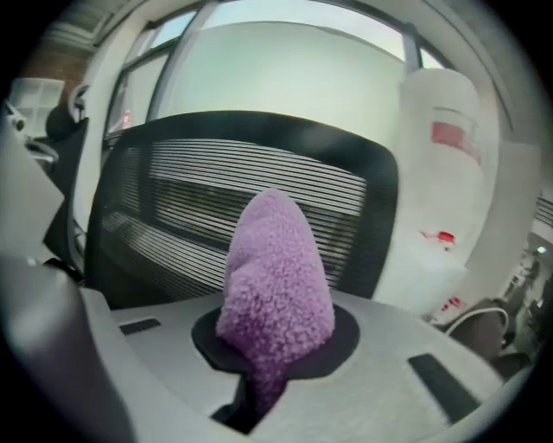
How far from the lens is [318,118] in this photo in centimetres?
59.6

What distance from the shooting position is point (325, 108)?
570mm

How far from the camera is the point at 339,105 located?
1.817 feet

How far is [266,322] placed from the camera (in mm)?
51

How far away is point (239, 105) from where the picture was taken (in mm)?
599

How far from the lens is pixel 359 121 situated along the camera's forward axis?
570mm

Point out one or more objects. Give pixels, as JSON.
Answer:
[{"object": "purple fleecy cloth", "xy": [277, 278]}]
